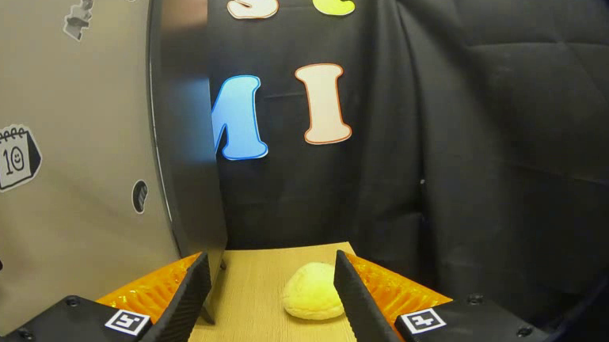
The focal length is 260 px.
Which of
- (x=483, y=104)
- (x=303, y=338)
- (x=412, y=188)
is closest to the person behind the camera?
(x=303, y=338)

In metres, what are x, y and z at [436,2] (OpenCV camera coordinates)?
(0.528, -0.683, 0.652)

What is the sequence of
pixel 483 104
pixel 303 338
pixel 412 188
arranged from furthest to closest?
pixel 412 188, pixel 483 104, pixel 303 338

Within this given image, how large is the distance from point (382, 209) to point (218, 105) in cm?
72.4

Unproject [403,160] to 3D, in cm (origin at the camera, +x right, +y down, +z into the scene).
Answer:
(36.8, -3.9, 89.4)

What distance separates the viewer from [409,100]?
2.793ft

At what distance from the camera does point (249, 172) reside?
0.828 meters

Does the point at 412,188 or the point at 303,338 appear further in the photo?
the point at 412,188

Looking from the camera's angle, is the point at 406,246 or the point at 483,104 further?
the point at 406,246

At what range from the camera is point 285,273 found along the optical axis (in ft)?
2.186

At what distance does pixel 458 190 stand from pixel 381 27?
74.6 centimetres

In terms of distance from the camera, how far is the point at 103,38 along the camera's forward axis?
16.2cm

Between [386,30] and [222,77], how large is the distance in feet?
2.183

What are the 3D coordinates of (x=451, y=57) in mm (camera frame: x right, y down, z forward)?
(534, -432, 705)

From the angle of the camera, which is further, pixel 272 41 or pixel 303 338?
pixel 272 41

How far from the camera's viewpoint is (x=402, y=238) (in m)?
0.965

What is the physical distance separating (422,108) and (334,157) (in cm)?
39.0

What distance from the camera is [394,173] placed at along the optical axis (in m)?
0.913

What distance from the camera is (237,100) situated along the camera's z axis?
76.2cm

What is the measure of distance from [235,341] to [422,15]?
49.32 inches

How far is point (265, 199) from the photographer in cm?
85.8

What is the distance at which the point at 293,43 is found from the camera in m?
0.794

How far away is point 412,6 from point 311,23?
43.5 centimetres
